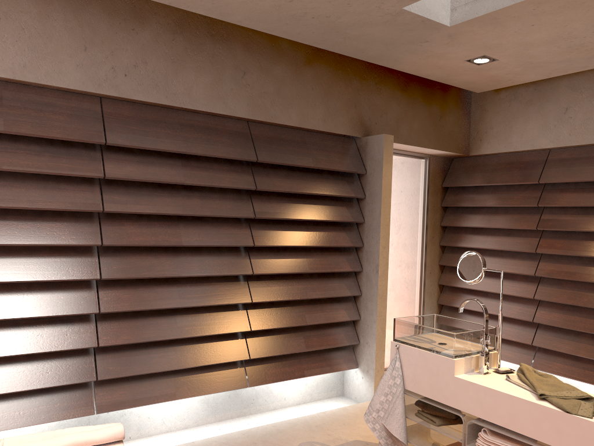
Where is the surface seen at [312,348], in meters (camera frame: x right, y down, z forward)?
(0.12, 0.91, 3.75)

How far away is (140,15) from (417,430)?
2858 mm

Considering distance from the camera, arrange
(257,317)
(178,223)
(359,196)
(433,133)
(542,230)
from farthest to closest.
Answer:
(433,133), (542,230), (359,196), (257,317), (178,223)

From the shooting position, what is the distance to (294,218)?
362cm

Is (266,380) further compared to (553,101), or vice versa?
(553,101)

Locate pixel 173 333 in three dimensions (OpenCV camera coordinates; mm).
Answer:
(-756, 675, 3142)

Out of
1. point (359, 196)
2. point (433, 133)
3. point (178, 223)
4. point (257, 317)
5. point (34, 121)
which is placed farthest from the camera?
point (433, 133)

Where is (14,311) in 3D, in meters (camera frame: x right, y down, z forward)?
(-1.45, 0.46, 2.65)

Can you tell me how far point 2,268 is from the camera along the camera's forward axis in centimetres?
263

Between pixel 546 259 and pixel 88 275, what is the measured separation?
11.4ft

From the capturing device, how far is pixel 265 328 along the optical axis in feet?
11.5

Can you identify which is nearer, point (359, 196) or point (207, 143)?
point (207, 143)

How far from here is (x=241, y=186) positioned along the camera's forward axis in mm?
3374

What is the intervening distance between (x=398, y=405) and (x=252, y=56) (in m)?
2.38

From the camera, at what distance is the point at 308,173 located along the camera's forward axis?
3781 mm

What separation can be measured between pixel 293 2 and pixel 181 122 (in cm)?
101

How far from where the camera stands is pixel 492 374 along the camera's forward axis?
8.29 feet

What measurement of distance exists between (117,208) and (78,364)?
89 centimetres

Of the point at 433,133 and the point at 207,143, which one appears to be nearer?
the point at 207,143

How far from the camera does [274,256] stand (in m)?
3.60

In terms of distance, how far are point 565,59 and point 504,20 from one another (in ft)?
3.01

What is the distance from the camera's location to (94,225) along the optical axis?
2.91m

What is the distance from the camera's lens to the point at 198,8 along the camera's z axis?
2.91 meters
